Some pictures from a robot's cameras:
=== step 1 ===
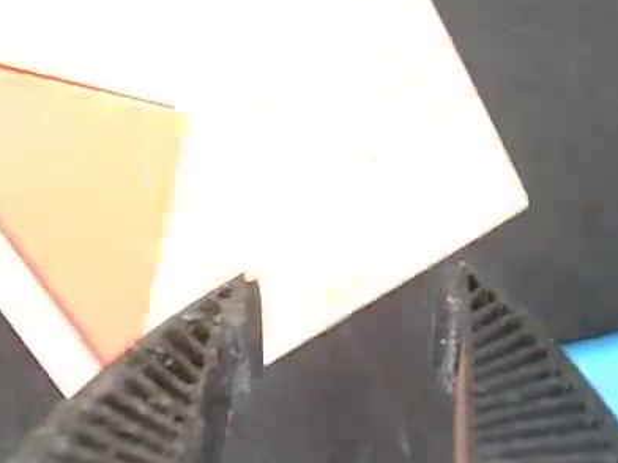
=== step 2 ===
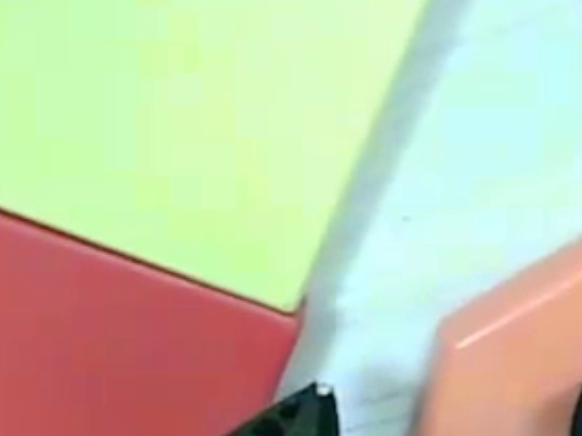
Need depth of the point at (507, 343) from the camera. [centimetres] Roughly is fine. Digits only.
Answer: 12
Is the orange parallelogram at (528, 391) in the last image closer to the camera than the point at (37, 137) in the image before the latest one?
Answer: Yes.
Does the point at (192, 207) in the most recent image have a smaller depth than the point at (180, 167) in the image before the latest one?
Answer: Yes.
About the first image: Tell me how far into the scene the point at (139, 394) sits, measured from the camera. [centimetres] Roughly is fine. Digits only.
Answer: 10
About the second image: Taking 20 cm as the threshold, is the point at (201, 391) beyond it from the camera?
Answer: No.
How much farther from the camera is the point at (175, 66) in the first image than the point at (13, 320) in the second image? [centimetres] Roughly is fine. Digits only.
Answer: 4
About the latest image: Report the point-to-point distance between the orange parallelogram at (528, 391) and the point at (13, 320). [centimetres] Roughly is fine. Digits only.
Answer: 7
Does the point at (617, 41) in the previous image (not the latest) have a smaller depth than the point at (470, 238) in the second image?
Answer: No.
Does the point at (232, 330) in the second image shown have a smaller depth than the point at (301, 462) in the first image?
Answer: Yes.
